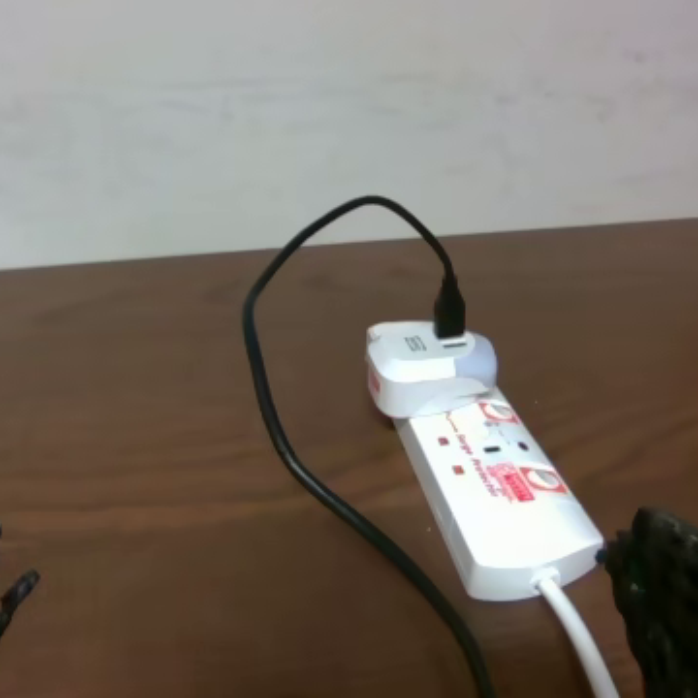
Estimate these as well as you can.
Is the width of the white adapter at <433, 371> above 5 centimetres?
Yes

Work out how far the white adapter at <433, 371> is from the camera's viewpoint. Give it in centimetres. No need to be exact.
Roughly 34 centimetres

